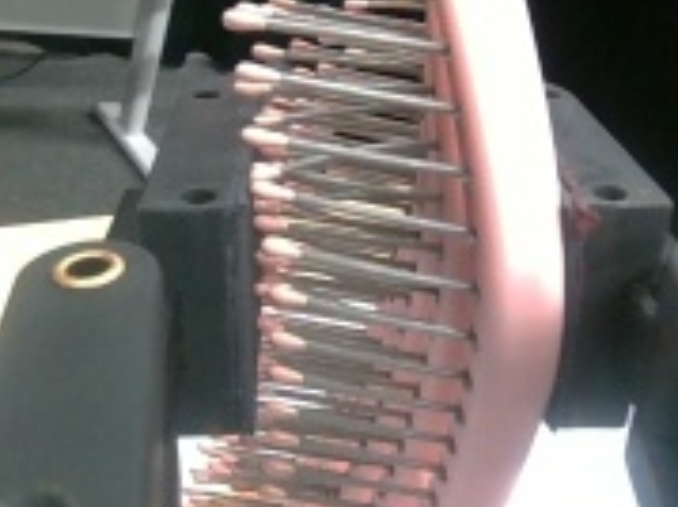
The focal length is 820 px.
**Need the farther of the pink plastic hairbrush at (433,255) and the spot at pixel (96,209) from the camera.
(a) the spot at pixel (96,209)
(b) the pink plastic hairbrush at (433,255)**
(a) the spot at pixel (96,209)

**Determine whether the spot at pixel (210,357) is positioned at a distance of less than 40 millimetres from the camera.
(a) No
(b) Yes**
(a) No

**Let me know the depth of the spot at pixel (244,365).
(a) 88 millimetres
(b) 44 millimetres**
(a) 88 millimetres

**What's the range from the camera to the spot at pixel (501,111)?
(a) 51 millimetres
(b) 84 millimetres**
(b) 84 millimetres

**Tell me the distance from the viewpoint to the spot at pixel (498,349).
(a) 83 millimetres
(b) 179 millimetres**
(a) 83 millimetres

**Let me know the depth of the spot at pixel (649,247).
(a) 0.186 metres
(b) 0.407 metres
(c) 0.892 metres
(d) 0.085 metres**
(d) 0.085 metres

